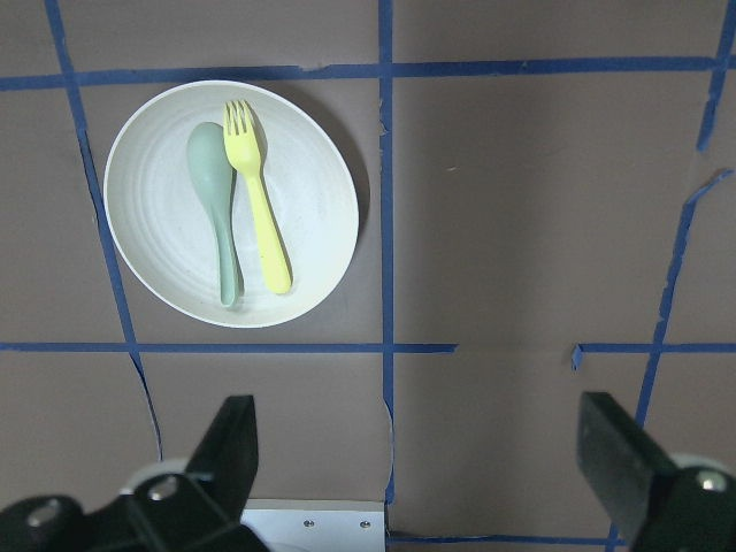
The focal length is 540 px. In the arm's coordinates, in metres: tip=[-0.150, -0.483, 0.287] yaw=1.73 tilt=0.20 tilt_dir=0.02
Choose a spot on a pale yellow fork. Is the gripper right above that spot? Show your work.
Pale yellow fork: pixel (259, 200)
Spot straight below the gripper: (409, 179)
Offset right in the picture ≈ -0.120 m
Offset up in the picture ≈ -0.013 m
Picture right, in the arm's axes = (cos(yaw), sin(yaw)) = (cos(1.73), sin(1.73)) = (-0.159, 0.987)
Picture up, in the arm's axes = (-sin(yaw), cos(yaw)) = (-0.987, -0.159)
Move = offset right × picture right + offset up × picture up = -0.120 × (-0.159, 0.987) + (-0.013) × (-0.987, -0.159) = (0.032, -0.116) m
New position = tip + move = (-0.150, -0.483) + (0.032, -0.116) = (-0.118, -0.599) m
Distance to move = √(0.032² + (-0.116)²) = 0.120 m
Lined up (within 0.02 m)? 0.120 ≥ 0.02, so no
